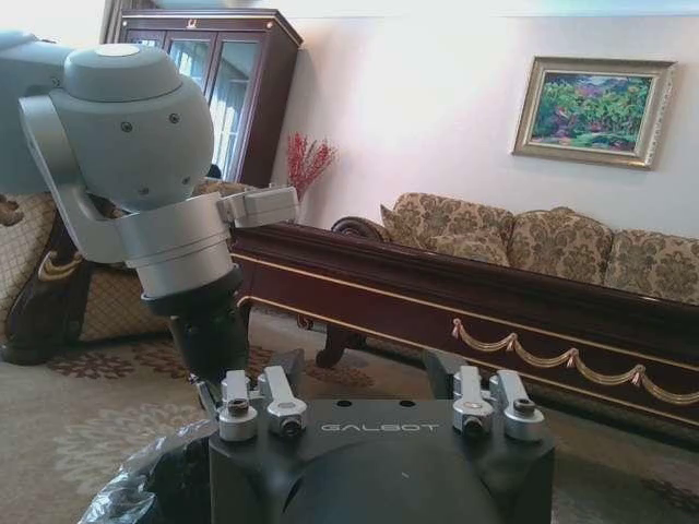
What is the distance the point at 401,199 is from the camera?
9.234 feet

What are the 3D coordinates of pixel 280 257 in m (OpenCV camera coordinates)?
(-0.154, -0.019, 1.038)

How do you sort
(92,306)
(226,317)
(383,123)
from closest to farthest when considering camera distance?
(226,317) < (92,306) < (383,123)

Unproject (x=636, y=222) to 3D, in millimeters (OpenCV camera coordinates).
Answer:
(1768, -258, 2559)

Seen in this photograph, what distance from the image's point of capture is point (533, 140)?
280.1 centimetres

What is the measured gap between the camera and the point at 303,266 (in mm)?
1015

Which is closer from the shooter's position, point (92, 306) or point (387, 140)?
point (92, 306)

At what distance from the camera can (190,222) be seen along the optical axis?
284 millimetres

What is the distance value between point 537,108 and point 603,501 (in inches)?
96.89

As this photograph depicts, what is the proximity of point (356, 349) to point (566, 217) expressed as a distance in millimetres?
1466

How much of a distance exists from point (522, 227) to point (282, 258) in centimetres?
195.2

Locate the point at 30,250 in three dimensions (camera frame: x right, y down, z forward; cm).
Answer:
(-80.7, -3.7, 108.9)

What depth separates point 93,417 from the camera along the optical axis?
36.83 inches

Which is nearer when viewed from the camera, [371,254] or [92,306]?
[371,254]

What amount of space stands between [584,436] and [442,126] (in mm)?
2192

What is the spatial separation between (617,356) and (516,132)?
2.409m

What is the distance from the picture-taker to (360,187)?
3.222 m

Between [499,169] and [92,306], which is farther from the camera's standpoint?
[499,169]

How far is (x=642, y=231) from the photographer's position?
7.628 feet

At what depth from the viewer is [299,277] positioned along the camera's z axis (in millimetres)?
1020

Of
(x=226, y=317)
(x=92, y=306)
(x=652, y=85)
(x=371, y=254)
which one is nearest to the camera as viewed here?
(x=226, y=317)

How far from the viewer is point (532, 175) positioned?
2.796 meters

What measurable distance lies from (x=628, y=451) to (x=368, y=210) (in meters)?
2.164
